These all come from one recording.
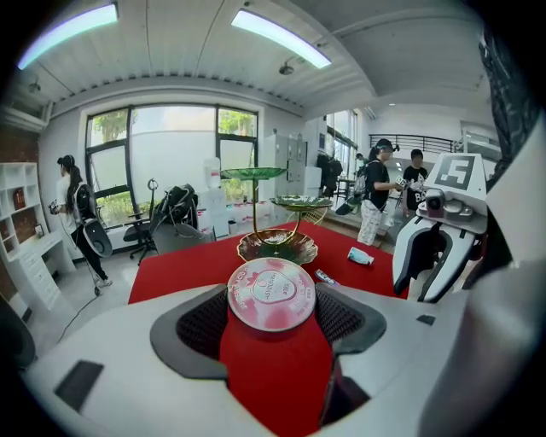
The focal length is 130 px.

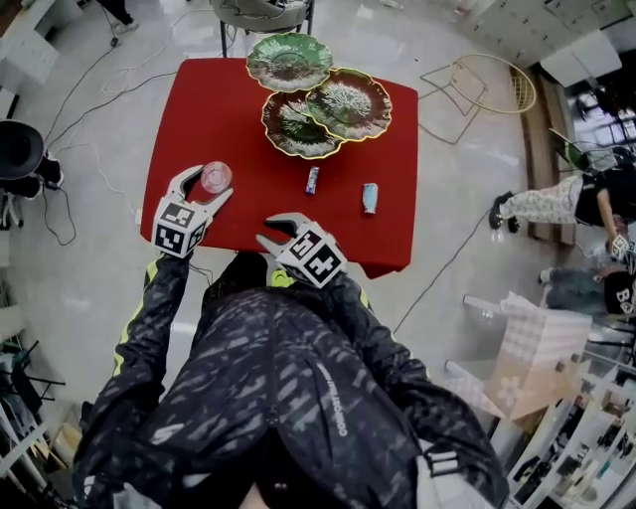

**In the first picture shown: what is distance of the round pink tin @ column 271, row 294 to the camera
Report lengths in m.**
0.10

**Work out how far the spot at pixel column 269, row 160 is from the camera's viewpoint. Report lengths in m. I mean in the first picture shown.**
2.52

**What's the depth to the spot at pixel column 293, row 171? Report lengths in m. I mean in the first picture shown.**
2.69

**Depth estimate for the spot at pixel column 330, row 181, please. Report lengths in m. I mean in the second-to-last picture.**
3.28

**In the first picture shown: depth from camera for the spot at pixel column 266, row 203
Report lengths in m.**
2.78

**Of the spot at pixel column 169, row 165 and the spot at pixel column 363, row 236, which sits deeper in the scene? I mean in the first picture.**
spot at pixel column 169, row 165

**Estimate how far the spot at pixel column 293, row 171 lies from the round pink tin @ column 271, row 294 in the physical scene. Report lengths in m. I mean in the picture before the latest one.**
2.87

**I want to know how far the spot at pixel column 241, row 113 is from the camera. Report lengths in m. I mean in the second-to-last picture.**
2.36

